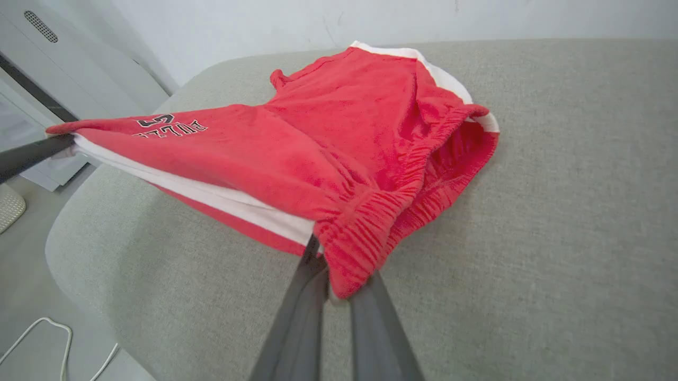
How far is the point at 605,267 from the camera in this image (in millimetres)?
143

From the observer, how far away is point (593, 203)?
6.41 inches

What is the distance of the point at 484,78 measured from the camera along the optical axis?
0.27m

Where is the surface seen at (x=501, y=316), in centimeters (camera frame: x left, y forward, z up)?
(-9.3, 14.6, -7.2)

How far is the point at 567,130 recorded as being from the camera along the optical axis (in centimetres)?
20.1

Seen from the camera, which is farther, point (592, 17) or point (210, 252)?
point (592, 17)

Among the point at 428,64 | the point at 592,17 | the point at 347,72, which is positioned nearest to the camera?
the point at 428,64

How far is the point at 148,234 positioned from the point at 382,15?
0.53 meters

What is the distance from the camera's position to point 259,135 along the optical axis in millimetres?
231

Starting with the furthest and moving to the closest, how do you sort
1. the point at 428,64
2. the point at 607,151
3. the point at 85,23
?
the point at 85,23
the point at 428,64
the point at 607,151

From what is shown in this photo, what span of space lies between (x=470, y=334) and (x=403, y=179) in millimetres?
99

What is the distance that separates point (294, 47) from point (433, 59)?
428 mm

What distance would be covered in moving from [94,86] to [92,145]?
3.054ft

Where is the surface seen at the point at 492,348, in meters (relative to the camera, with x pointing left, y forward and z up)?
(-0.085, 0.140, -0.088)

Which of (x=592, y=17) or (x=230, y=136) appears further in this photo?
(x=592, y=17)

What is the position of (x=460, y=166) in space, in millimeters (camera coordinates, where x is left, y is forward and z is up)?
(-92, 196, 17)

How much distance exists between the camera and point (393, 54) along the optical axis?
31.9 cm

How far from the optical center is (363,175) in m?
0.18

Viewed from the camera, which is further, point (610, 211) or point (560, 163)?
point (560, 163)

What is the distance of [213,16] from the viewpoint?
0.66m

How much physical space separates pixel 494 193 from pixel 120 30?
1224mm

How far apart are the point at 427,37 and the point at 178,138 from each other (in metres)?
0.48

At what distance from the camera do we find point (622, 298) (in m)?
0.13
